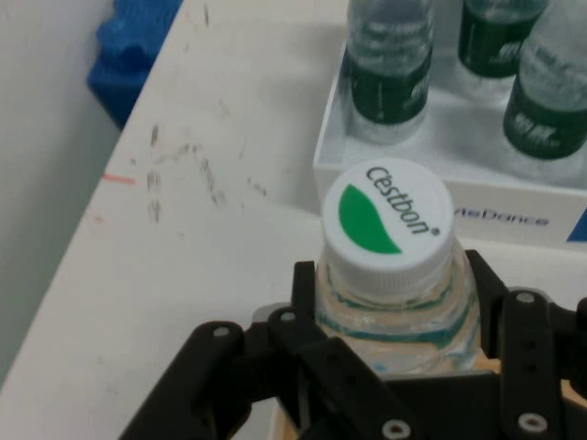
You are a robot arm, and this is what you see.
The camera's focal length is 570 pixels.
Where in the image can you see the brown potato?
can't see any brown potato
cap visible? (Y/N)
Y
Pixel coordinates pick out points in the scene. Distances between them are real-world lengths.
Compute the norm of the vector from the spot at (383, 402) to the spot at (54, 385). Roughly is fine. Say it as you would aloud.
thirty-nine centimetres
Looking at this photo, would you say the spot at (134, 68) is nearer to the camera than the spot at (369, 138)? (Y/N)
N
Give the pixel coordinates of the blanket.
can't see any blanket
